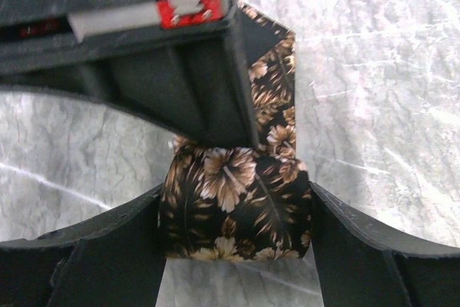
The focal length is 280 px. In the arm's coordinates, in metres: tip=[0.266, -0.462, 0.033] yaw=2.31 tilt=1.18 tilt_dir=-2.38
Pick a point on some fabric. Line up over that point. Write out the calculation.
Fabric: pixel (236, 204)
Where the gripper would land: (244, 192)
Gap right in the picture ~ 0.001 m
Gap up in the picture ~ -0.013 m
Picture right, in the arm's axes = (cos(yaw), sin(yaw)) = (cos(2.31), sin(2.31)) = (-0.674, 0.739)
Picture up, in the arm's axes = (-sin(yaw), cos(yaw)) = (-0.739, -0.674)
Move = gap right * picture right + gap up * picture up = 0.001 * (-0.674, 0.739) + (-0.013) * (-0.739, -0.674) = (0.009, 0.010) m
New position = tip + move = (0.266, -0.462) + (0.009, 0.010) = (0.275, -0.452) m
Distance to move = sqrt(0.009**2 + 0.010**2) = 0.013 m
Lined up to begin with (within 0.02 m)? 0.013 < 0.02, so yes
